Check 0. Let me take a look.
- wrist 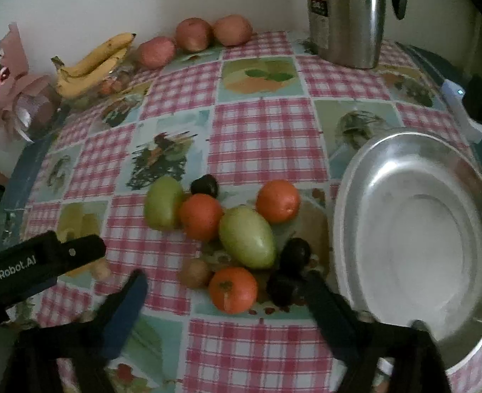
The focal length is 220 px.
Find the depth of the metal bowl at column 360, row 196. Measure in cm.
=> 17.2 centimetres
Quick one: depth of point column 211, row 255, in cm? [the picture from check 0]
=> 18.5 centimetres
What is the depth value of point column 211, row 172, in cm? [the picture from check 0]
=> 22.3 centimetres
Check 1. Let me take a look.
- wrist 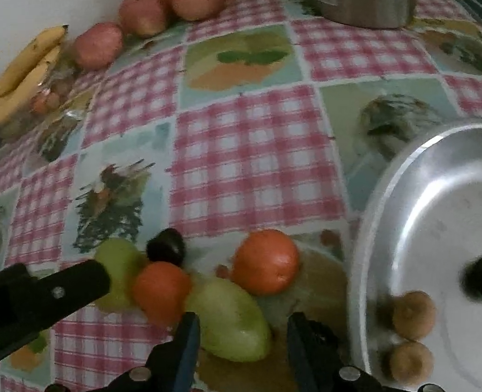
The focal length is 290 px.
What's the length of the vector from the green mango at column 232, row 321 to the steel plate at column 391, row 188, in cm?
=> 10.8 centimetres
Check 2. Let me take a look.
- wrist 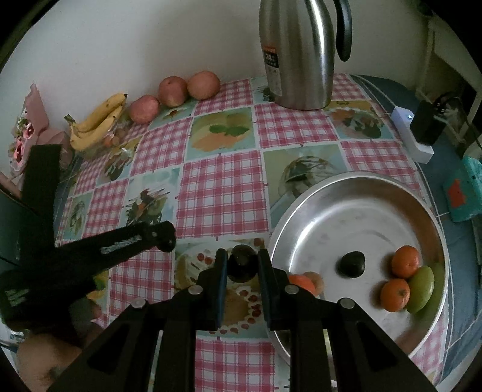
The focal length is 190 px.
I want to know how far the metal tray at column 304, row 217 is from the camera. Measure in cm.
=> 18.7 centimetres
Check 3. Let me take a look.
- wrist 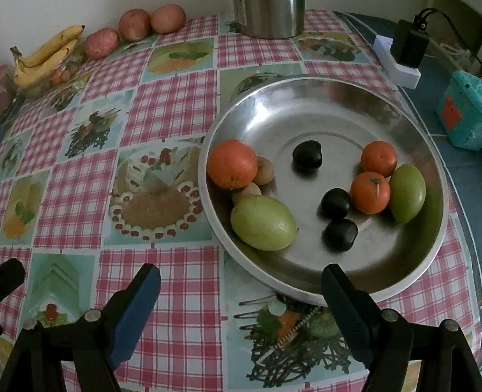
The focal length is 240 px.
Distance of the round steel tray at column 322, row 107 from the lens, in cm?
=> 24.8 centimetres
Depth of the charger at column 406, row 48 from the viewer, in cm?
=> 22.5 centimetres
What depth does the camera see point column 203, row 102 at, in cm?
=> 27.7 centimetres
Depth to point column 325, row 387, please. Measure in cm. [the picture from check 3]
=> 12.6 centimetres
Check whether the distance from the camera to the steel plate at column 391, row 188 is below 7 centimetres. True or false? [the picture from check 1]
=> false
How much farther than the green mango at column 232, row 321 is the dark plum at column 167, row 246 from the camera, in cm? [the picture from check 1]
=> 4.5 centimetres
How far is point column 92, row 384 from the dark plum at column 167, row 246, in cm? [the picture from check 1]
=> 12.9 centimetres
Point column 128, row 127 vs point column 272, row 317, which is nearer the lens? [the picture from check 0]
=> point column 272, row 317
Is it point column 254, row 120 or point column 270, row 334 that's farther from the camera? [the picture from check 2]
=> point column 254, row 120
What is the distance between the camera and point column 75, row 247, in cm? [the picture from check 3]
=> 20.8 centimetres
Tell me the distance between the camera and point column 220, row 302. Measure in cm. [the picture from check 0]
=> 14.0 centimetres
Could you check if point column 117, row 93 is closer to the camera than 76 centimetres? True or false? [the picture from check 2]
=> true
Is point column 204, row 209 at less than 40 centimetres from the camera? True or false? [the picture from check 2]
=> true
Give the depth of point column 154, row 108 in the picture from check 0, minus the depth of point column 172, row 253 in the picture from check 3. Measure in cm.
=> 9.8 centimetres
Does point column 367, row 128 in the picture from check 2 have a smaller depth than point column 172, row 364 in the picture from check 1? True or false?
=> false
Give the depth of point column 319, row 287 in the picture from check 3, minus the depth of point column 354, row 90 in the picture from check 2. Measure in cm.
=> -13.1 centimetres
